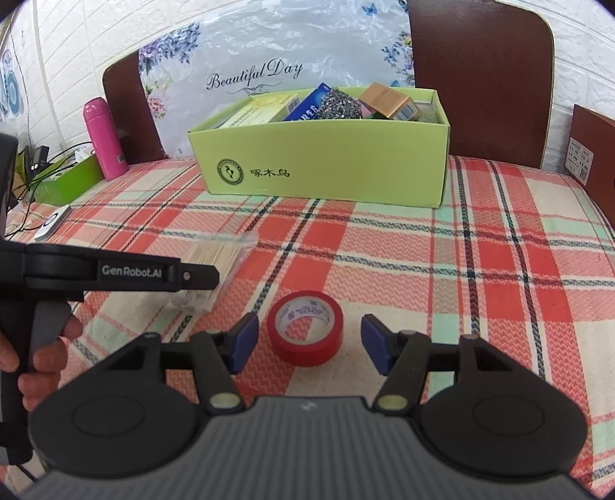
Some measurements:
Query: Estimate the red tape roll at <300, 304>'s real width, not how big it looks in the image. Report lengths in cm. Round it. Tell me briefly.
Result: 4 cm, roughly.
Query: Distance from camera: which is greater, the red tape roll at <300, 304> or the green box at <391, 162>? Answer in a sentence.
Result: The farther one is the green box.
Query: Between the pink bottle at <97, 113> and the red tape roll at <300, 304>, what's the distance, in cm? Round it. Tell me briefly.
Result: Close to 62 cm.
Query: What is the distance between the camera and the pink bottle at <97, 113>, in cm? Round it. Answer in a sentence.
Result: I'd say 44 cm.
